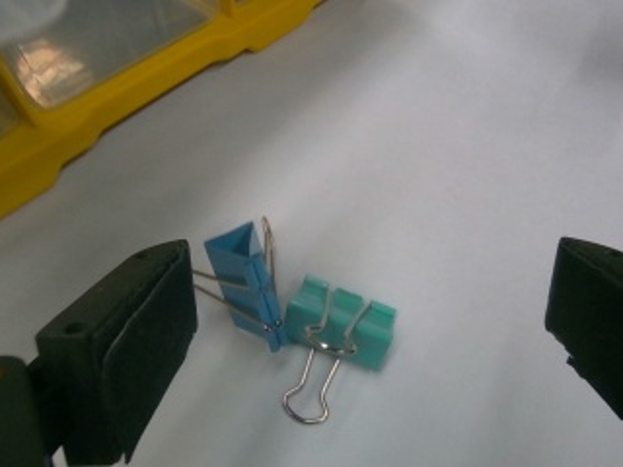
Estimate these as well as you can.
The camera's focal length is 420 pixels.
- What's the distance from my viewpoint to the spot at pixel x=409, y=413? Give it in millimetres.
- 165 millimetres.
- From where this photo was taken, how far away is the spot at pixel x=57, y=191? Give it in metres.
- 0.202 metres.
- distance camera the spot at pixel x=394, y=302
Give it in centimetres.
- 18.9 centimetres.
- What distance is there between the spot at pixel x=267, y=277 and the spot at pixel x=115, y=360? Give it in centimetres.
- 8.5 centimetres.
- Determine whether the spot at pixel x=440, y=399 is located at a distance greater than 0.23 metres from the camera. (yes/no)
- No.
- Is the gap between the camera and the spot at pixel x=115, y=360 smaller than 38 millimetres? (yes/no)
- No.
